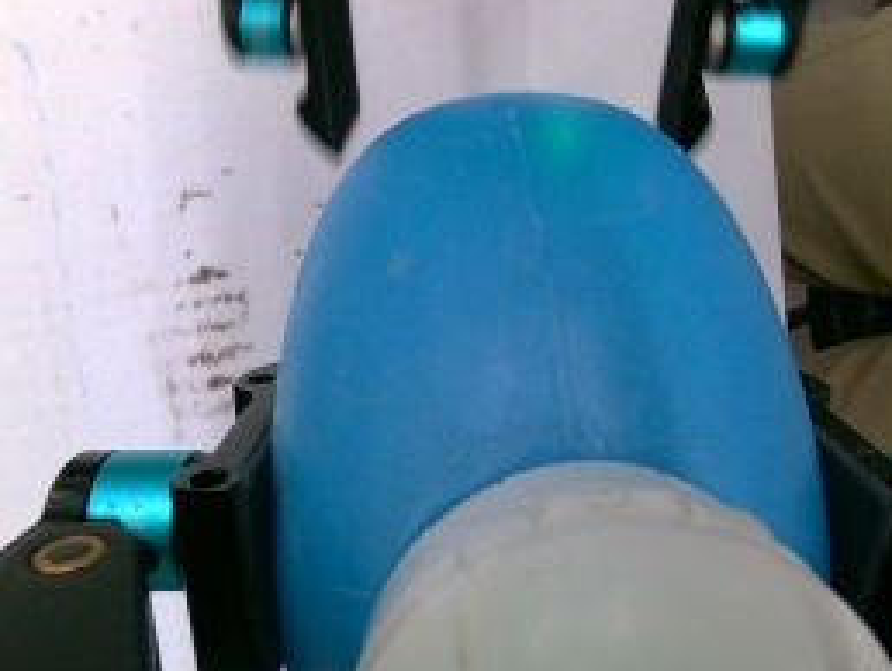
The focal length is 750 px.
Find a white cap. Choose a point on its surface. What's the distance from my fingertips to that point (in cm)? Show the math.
Where the fingertips would meet: at (524, 440), depth ≈ 11.2 cm
White cap: at (624, 658), depth ≈ 5.5 cm
Ahead = object depth - fingertip depth = 5.5 - 11.2 = -5.7 cm
Right of the fingertips ≈ 0.2 cm
Down from the fingertips ≈ 1.3 cm
Distance = √(ahead² + right² + down²) = √((-5.7)² + 0.2² + 1.3²) = 5.8 cm
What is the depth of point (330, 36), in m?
0.152
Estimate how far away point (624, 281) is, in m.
0.085
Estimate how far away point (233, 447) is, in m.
0.092
